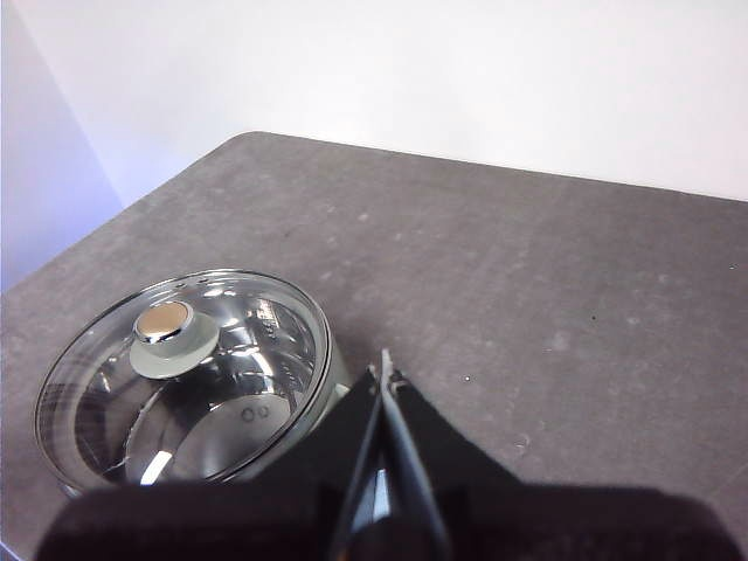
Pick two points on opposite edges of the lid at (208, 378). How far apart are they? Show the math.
True span ~ 24.7 cm
Opposite edges: (33, 422), (333, 347)
Apparent span = sqrt((333 - 33)**2 + (422 - 347)**2) = 309 px
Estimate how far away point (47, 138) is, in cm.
138.6
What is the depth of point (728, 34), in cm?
61.2
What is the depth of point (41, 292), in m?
0.781
